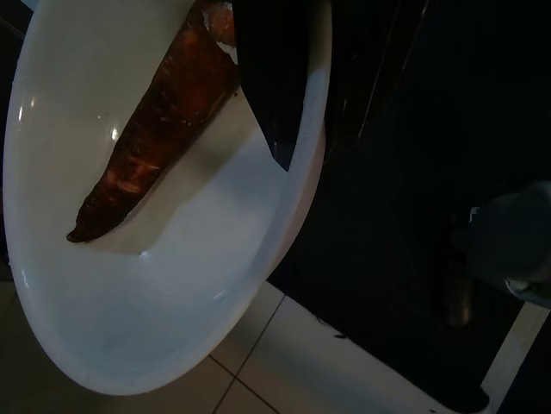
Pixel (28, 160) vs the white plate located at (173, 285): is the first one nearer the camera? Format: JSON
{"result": false}
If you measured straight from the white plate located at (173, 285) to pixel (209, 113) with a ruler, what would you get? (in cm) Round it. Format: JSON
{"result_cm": 7}
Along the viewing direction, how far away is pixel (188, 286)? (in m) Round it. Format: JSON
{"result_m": 0.13}
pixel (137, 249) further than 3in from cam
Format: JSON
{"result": true}
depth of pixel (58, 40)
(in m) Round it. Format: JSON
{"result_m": 0.15}
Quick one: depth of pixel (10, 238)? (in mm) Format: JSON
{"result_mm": 147}
